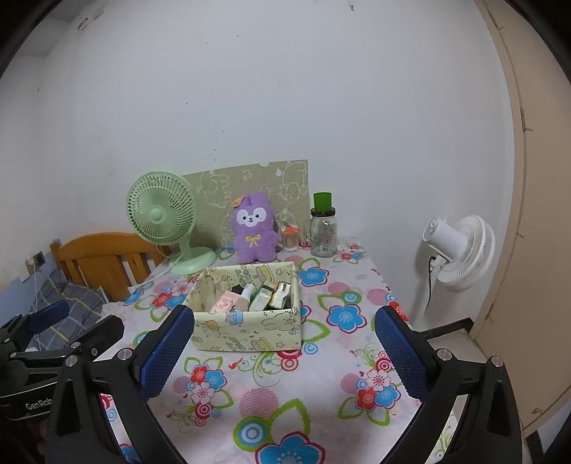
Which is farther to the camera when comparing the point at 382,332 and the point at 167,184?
the point at 167,184

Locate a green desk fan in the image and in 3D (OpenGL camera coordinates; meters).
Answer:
[162,214], at (-0.316, 0.078, -0.510)

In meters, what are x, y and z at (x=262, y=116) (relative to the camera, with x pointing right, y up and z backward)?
(-0.068, 0.407, -0.613)

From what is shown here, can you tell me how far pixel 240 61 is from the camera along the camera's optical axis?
1.724ft

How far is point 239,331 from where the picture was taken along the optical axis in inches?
12.63

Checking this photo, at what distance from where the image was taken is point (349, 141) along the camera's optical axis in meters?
0.641

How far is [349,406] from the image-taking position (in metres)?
0.235

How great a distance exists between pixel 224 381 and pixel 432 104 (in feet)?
3.358

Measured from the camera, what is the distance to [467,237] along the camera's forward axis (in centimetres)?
55.7

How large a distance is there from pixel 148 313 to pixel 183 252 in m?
0.237

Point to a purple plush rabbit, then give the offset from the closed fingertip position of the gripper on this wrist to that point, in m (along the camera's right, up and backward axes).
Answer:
[254, 228], offset (-0.086, 0.082, -0.512)

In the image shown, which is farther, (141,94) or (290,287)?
(141,94)

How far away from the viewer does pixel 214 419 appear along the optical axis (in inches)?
8.96

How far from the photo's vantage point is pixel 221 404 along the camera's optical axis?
0.254 m

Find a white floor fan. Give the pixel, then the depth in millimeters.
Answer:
[459,250], 563 millimeters

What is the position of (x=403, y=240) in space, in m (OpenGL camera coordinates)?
(0.468, 0.015, -0.770)

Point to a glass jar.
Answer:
(324, 232)

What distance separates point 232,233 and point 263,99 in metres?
0.476

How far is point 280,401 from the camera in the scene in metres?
0.260

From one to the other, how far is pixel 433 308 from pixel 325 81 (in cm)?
113.9

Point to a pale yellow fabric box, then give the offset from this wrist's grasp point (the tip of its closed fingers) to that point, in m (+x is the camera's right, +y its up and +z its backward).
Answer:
[246,330], offset (-0.059, -0.097, -0.191)

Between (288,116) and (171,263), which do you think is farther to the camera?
(171,263)
